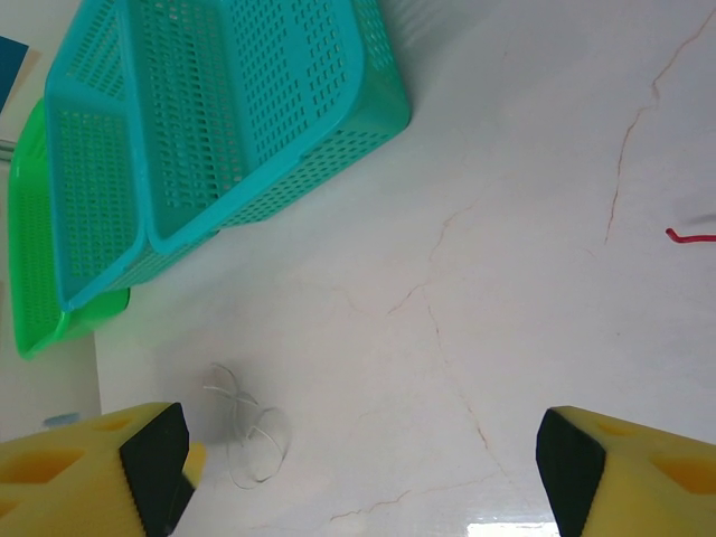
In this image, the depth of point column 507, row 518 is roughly twenty-eight centimetres.
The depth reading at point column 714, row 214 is twenty-one centimetres.
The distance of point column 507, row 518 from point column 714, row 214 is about twenty-one centimetres.
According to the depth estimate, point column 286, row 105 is forty-two centimetres from the camera.
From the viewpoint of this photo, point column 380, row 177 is thirty-five centimetres away.
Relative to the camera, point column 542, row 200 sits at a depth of twenty-seven centimetres.
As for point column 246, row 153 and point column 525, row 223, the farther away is point column 246, row 153.
